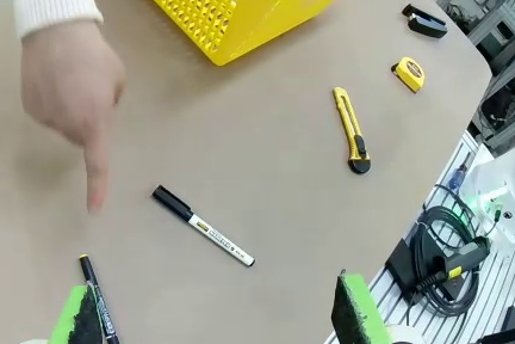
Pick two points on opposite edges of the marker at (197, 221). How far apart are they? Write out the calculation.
Physical size ≈ 13.7 cm
Edge pixels: (155, 190), (253, 263)
Size in pixels = √((253 − 155)² + (263 − 190)²) = 122 px
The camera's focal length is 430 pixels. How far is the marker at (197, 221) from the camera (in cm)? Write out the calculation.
Depth = focal length × physical size ÷ size in pixels = 430 × 13.7 ÷ 122 = 48.3 cm
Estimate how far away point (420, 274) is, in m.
0.71
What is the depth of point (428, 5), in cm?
93.4
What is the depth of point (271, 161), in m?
0.55
